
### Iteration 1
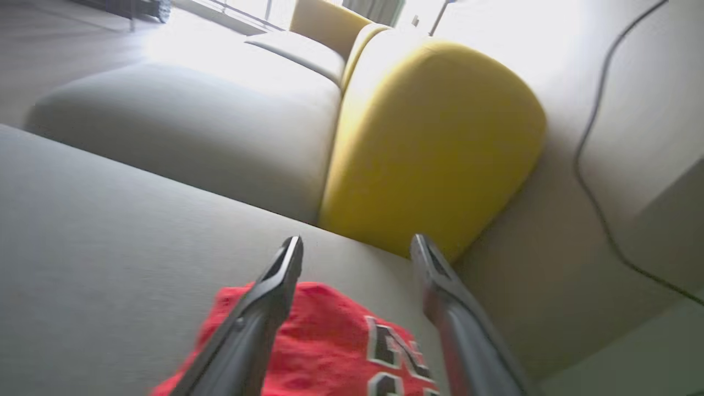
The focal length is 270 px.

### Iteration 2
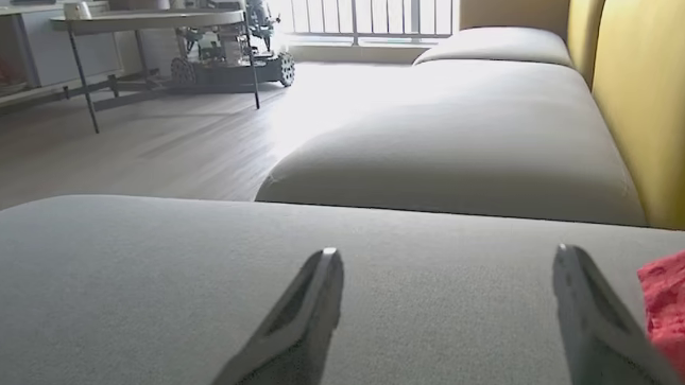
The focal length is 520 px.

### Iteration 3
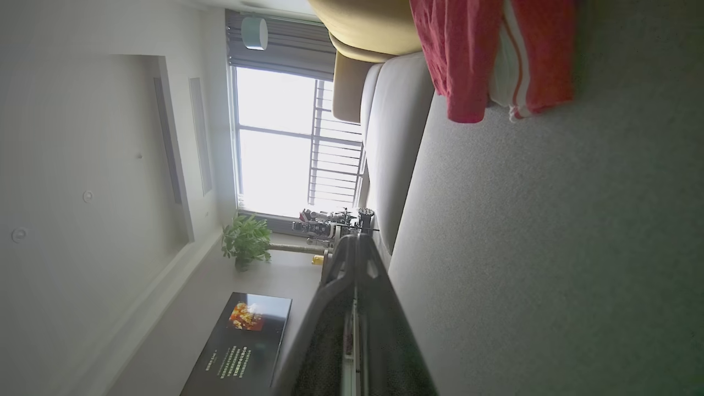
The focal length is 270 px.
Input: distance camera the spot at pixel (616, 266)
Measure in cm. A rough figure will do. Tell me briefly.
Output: It's roughly 12 cm from the lens.
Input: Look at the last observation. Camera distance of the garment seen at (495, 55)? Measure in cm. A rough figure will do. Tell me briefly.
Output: That's 18 cm.
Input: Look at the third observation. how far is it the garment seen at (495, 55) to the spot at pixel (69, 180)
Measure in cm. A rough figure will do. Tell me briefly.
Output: The distance is about 276 cm.
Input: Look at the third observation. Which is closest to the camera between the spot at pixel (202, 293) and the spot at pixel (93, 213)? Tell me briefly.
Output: That would be the spot at pixel (93, 213).
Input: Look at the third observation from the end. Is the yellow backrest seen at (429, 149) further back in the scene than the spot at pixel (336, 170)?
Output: No
